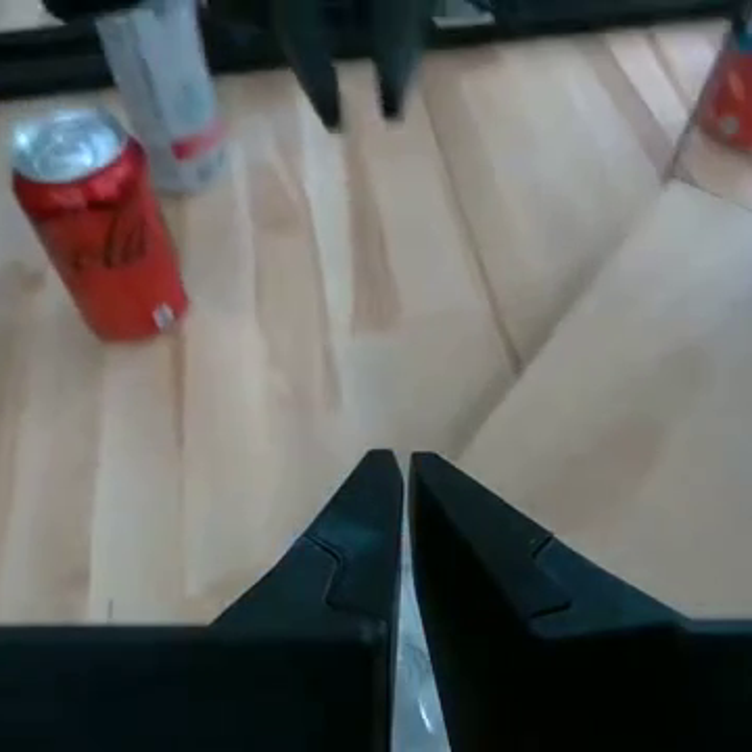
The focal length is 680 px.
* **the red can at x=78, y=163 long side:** 125 millimetres
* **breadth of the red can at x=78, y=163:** 57 millimetres
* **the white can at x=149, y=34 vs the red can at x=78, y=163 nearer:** The red can
